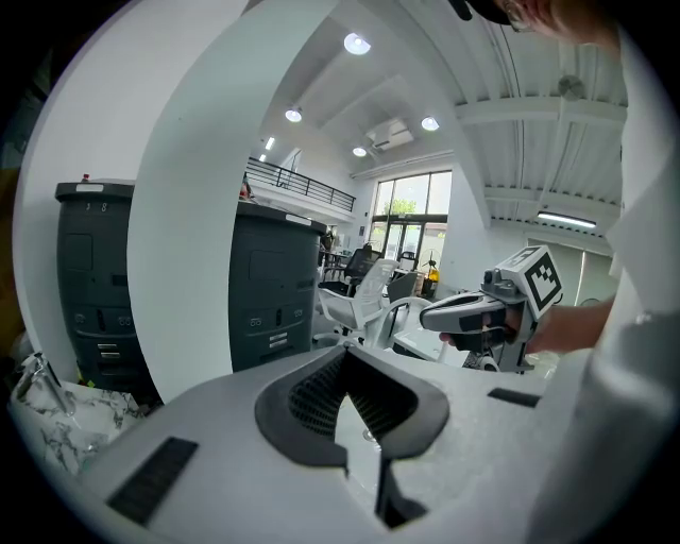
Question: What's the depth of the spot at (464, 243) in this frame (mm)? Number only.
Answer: 3954

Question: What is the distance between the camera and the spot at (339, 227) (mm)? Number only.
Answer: 7445

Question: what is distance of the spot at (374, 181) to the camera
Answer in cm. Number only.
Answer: 643.2

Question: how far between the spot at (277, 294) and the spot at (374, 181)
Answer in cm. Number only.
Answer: 720.6

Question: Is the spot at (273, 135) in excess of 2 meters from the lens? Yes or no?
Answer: yes

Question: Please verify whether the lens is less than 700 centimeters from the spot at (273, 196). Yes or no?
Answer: yes

